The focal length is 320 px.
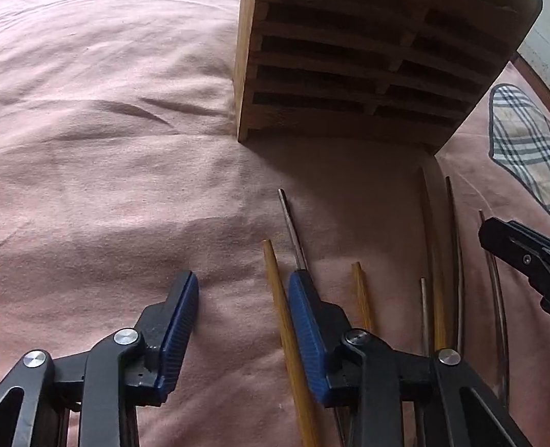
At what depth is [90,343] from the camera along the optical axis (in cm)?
10.0

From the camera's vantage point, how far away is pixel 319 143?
0.171 meters

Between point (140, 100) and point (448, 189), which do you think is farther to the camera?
point (448, 189)

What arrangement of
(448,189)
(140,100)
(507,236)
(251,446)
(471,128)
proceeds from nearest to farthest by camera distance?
(251,446)
(507,236)
(140,100)
(448,189)
(471,128)

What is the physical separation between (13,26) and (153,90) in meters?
0.200

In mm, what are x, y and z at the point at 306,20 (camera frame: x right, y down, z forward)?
(14, -79, 105)

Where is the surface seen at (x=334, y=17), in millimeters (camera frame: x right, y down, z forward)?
(26, -80, 104)

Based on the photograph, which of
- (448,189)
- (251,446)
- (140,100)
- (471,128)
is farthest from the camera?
(471,128)

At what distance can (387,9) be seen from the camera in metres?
0.101

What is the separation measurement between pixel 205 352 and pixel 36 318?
0.071 m

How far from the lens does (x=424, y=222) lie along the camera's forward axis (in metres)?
0.163

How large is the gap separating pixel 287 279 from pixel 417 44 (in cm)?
12.2

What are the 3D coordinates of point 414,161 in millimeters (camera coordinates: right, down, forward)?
(89, -37, 184)

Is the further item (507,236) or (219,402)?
(507,236)

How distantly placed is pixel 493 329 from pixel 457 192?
0.091 m

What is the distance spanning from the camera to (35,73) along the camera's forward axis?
0.504 ft

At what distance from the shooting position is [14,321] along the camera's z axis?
9.2 centimetres

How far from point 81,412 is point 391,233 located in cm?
14.9

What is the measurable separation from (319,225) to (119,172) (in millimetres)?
98

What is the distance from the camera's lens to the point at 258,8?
9.9 centimetres

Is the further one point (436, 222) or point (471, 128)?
point (471, 128)

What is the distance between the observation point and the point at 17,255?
4.10 inches

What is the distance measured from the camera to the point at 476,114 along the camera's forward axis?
238 millimetres
